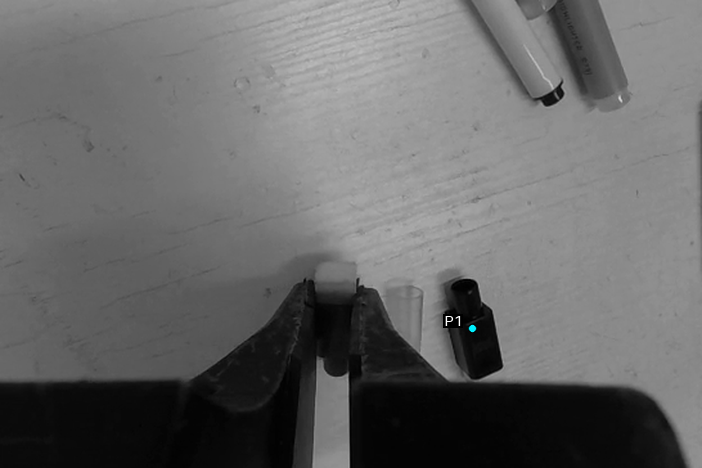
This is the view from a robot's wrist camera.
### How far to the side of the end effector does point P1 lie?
right 1.7 in

